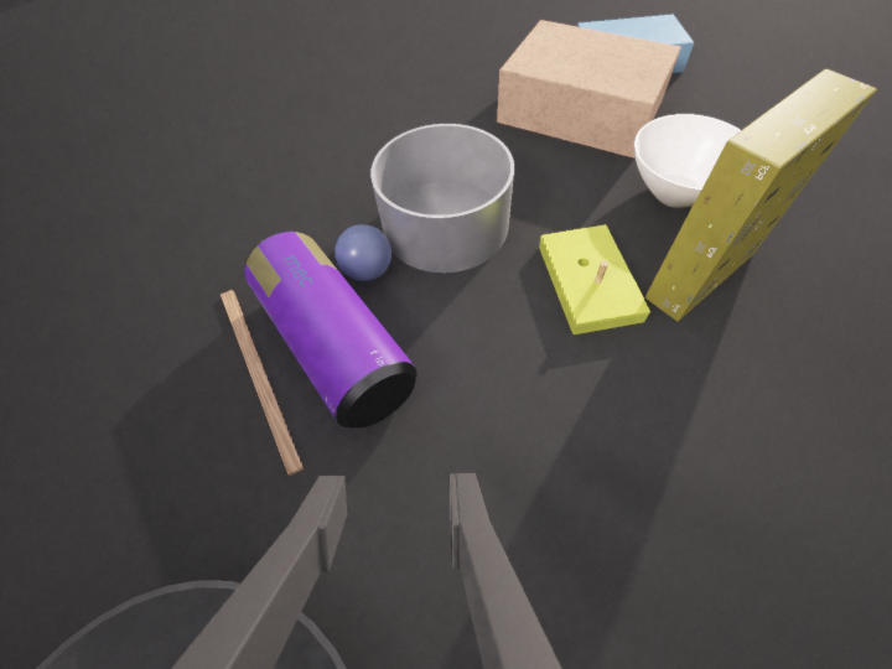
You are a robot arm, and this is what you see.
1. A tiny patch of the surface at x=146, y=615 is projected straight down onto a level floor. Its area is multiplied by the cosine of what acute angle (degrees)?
Approx. 53°.
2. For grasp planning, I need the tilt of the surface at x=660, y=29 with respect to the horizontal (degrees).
Approx. 0°.
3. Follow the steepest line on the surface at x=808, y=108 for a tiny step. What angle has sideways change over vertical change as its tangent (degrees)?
Approx. 90°.
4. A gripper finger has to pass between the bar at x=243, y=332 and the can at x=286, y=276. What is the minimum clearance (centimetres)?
Approx. 2.1 cm.
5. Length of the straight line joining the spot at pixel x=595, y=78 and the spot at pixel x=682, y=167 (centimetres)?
Approx. 10.3 cm.
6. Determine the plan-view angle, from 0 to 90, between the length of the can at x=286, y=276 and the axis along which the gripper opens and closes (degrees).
Approx. 55°.
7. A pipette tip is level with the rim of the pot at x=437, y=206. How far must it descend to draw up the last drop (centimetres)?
Approx. 5.1 cm.
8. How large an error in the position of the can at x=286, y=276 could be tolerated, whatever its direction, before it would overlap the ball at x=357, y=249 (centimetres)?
Approx. 0.5 cm.
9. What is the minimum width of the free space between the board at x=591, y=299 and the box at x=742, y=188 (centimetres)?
Approx. 0.8 cm.
